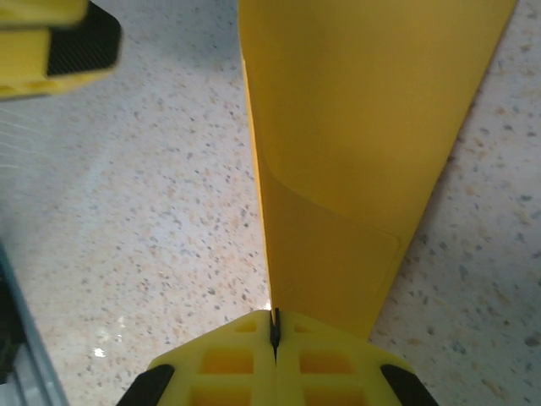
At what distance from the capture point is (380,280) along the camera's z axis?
4.49 inches

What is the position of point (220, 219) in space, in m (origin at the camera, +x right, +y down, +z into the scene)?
(-0.026, 0.007, 0.166)

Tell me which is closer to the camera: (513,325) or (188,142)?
(513,325)

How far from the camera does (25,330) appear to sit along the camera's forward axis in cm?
28.1

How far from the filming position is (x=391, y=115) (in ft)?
0.391

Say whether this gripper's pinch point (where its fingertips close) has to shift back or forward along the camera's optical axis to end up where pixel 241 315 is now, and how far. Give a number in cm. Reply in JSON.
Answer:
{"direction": "forward", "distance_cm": 5.6}

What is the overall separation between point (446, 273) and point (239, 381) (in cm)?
7.8

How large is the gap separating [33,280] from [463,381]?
1.073ft

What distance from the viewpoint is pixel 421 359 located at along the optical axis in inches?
4.12

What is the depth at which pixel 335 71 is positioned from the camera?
0.439 ft

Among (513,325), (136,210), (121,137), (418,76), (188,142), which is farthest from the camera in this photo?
(121,137)

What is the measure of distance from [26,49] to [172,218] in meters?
0.107

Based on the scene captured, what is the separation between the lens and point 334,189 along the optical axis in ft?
0.416

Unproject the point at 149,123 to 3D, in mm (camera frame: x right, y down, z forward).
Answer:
(-81, -55, 219)

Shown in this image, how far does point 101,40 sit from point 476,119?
122 mm

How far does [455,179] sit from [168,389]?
3.98 inches

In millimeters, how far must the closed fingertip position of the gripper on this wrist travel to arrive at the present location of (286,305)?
21

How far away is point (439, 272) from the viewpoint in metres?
0.106

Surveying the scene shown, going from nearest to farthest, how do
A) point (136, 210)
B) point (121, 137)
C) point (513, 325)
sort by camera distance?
1. point (513, 325)
2. point (136, 210)
3. point (121, 137)

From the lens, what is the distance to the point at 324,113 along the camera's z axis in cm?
13.3

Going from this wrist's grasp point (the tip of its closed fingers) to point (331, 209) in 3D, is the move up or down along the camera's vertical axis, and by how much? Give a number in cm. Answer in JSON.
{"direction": "up", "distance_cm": 3.3}

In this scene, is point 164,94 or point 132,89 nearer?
point 164,94

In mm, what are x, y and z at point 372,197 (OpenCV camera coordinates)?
(36, -3, 119)

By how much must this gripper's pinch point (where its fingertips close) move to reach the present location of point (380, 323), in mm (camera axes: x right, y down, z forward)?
(36, 6, 21)

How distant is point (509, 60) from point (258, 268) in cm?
11.8

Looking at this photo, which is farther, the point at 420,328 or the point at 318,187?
the point at 318,187

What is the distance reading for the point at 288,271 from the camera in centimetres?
11.7
